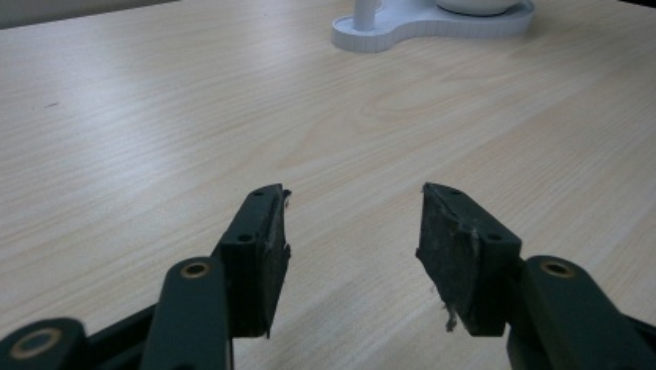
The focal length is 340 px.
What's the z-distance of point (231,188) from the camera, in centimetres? Maybe 17.4 cm.
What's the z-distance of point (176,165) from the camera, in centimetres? Maybe 18.6 cm.
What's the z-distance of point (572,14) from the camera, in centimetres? Maybe 39.5 cm.
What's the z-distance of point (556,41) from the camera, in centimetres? Maybe 33.1 cm.
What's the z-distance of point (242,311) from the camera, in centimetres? Maybe 7.4 cm.
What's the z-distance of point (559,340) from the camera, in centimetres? Maybe 5.0 cm.
